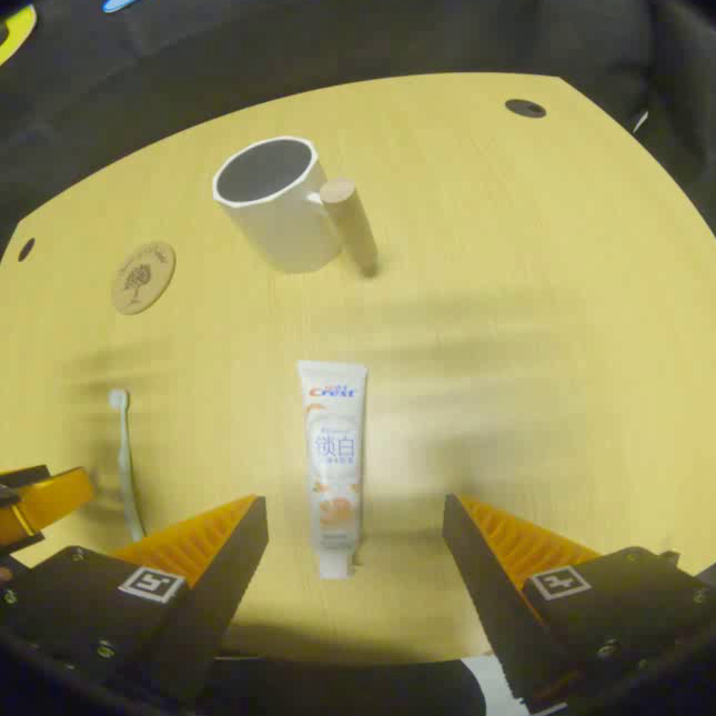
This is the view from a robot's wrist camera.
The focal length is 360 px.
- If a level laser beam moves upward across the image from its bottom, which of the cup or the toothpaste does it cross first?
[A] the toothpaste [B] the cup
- A
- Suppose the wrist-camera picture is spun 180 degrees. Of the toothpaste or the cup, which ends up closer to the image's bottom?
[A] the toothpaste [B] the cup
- B
